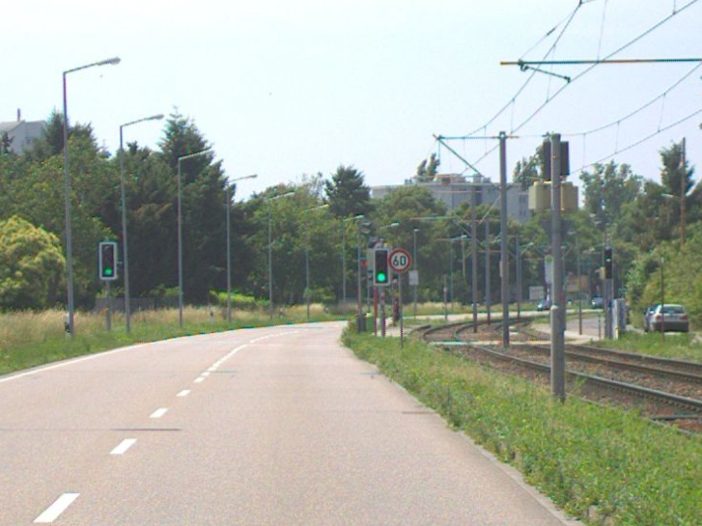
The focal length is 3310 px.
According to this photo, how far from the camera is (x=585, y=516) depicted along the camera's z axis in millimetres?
21059

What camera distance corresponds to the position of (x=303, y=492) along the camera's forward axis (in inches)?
930

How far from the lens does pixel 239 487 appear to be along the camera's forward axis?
2406 centimetres

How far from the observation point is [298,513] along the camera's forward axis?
70.3 ft

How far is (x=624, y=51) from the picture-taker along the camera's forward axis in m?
60.2

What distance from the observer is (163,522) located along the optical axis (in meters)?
20.6

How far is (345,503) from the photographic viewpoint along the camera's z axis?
22.4m

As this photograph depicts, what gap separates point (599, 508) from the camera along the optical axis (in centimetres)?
2137
